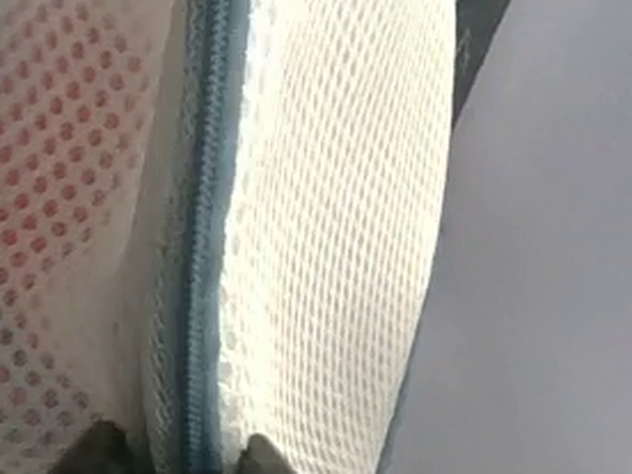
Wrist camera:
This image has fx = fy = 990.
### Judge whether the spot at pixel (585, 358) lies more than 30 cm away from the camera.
Yes

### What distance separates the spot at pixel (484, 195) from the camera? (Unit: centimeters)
67.7

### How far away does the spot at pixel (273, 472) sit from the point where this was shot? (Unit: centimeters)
12.0

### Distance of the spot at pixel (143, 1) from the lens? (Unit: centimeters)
12.9

